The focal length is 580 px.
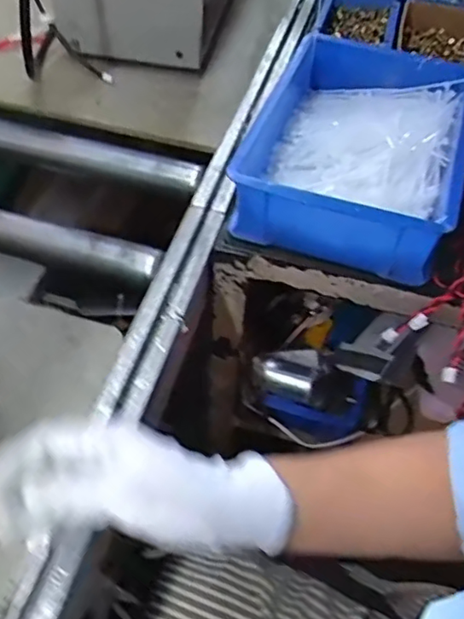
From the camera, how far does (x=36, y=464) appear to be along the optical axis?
342 mm

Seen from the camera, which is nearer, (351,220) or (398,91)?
(351,220)

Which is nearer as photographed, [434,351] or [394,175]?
[394,175]

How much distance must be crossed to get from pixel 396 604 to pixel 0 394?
1.337ft

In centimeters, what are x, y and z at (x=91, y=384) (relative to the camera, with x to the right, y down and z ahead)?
(-12.1, 6.5, 50.0)

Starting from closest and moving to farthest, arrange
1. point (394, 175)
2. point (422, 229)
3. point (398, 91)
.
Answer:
point (422, 229) → point (394, 175) → point (398, 91)

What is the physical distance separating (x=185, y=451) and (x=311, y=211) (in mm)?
249

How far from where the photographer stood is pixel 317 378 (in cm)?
84.5

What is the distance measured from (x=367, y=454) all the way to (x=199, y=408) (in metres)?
0.538

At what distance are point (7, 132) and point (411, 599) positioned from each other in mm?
687

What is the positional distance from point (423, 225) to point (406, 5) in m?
0.469

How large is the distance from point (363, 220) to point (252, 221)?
11.1 cm

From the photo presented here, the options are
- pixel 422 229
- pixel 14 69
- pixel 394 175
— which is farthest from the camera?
pixel 14 69

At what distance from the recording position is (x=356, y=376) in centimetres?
87.5

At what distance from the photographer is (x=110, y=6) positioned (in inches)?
28.81

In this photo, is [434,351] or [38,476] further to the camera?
[434,351]

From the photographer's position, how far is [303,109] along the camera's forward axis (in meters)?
0.677

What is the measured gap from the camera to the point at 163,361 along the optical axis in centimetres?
51.8

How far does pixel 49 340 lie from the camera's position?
0.519m

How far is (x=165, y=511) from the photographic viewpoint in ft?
1.119

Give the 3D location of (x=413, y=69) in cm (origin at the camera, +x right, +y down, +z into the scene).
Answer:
(21.1, -27.9, 66.2)

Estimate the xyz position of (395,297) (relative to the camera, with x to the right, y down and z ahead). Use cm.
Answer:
(16.2, -1.2, 57.7)

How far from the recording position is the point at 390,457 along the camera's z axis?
0.394 m
